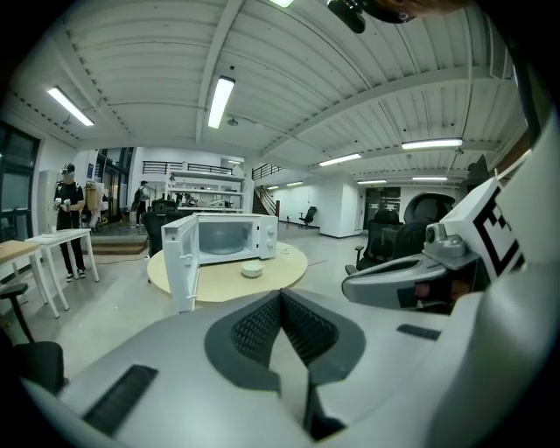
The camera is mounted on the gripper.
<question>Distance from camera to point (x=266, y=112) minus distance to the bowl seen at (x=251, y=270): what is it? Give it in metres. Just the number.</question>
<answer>1.59</answer>
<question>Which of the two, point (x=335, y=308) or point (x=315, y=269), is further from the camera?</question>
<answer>point (x=315, y=269)</answer>
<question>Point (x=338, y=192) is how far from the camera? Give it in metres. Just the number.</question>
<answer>5.29</answer>
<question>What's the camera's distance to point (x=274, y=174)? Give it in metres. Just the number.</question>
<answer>6.01</answer>
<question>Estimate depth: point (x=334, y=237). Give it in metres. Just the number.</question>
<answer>5.65</answer>
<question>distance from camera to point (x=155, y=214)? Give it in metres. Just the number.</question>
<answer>1.15</answer>
